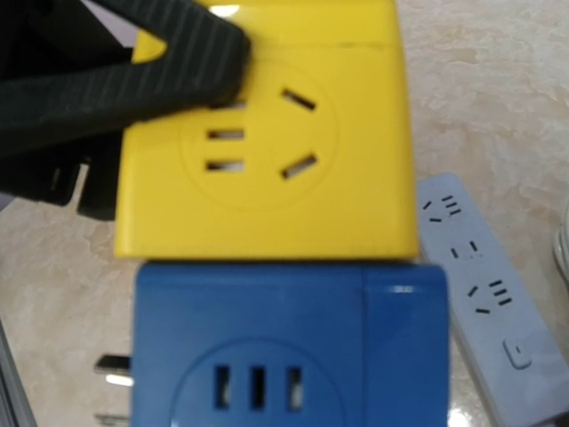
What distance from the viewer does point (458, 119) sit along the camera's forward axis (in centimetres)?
37.2

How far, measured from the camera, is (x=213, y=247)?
0.265ft

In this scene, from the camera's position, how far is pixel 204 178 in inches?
3.31

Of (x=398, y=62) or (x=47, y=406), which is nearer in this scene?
(x=398, y=62)

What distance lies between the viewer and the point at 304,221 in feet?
0.265

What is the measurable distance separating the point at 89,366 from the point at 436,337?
335mm

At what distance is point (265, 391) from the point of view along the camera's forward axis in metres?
0.074

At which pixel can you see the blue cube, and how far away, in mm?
[284,357], 75 mm

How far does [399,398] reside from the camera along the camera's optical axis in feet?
0.238

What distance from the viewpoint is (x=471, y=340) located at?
23.1cm

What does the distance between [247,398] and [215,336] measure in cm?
1.2

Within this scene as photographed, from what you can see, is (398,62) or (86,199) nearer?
(398,62)

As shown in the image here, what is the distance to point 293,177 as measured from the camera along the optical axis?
0.083 meters

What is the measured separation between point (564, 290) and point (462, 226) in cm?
7.7

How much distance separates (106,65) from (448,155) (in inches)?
11.01

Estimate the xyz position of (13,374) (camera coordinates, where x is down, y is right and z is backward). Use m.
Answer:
(0.143, -0.237, -0.357)

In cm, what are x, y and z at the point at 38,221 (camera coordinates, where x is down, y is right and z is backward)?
(0.9, -27.9, -48.7)

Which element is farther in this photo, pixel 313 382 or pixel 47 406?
pixel 47 406
